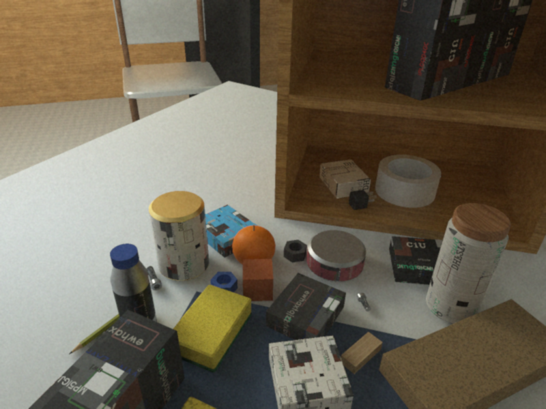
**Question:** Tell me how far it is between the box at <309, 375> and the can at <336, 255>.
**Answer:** ~20 cm

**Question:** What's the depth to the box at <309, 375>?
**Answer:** ~46 cm

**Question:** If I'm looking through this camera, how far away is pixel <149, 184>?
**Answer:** ~84 cm

